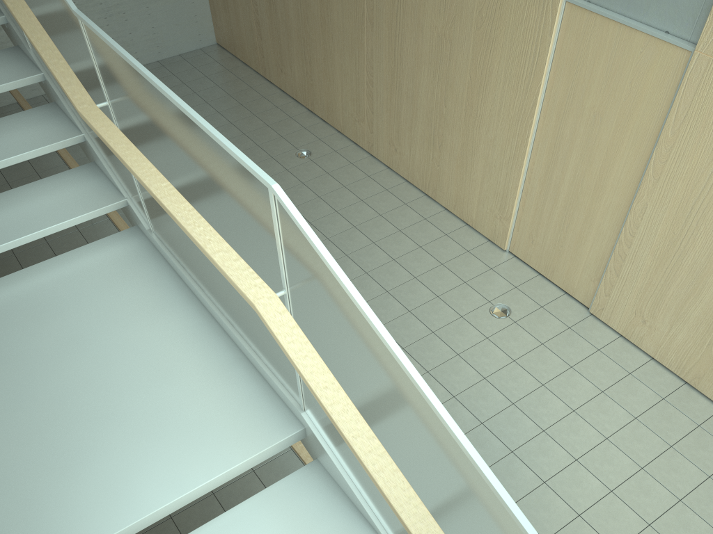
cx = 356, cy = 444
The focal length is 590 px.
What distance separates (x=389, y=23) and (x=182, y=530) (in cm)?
489

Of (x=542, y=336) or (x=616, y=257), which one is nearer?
(x=616, y=257)

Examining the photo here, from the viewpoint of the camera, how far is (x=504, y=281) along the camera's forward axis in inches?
212

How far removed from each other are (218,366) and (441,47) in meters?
4.06

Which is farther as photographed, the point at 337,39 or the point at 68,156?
the point at 337,39

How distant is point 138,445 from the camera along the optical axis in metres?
2.46

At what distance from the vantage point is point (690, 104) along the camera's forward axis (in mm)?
3636

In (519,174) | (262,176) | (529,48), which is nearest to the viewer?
(262,176)

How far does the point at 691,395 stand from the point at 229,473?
3836 mm

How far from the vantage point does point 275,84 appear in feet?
25.1

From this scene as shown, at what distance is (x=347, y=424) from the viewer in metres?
1.70

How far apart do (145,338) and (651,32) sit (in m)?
3.57

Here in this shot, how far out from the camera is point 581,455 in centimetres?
428

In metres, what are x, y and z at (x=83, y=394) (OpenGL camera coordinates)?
(-1.21, 0.22, -2.63)

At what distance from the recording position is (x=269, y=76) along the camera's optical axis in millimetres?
7672

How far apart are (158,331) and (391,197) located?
4132 mm

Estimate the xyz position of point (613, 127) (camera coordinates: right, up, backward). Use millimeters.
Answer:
(1803, 2225, -4156)

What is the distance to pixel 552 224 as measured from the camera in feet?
16.5

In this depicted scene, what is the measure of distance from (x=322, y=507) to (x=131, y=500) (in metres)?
0.75

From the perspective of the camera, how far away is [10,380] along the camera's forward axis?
268 cm

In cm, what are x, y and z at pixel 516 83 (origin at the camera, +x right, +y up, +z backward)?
(125, 280, -460)

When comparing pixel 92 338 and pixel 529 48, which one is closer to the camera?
pixel 92 338

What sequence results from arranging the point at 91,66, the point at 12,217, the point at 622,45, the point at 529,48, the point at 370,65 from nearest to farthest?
the point at 91,66 → the point at 12,217 → the point at 622,45 → the point at 529,48 → the point at 370,65
